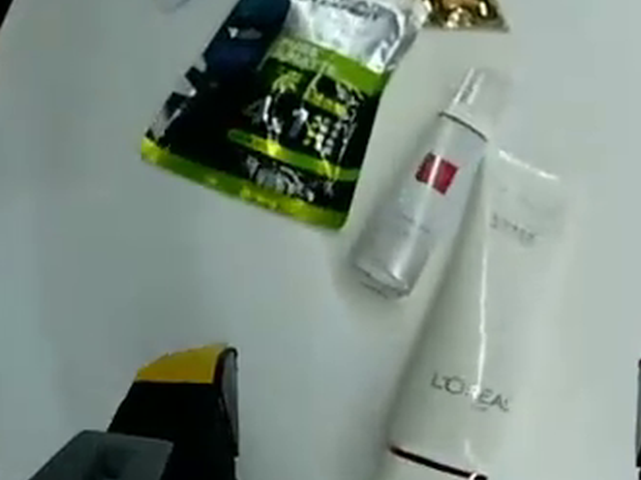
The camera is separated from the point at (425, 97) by 8 inches.
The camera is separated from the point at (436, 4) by 9 inches.
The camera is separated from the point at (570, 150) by 8 inches.
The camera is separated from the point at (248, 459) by 7 inches.
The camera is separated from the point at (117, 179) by 8 inches.
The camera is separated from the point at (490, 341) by 6 inches.
